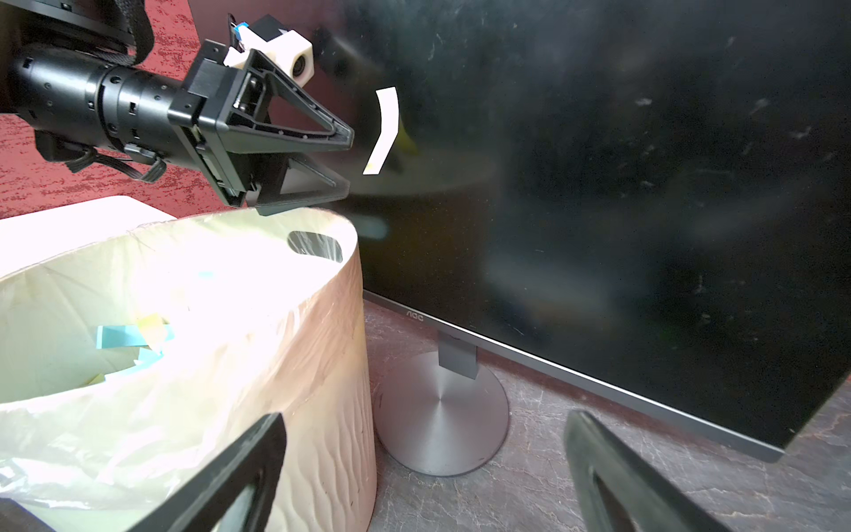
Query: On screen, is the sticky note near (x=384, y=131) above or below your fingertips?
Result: above
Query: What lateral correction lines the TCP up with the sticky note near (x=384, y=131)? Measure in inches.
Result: 1.4 in to the left
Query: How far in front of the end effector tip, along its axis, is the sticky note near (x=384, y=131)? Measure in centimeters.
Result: about 23.4 cm
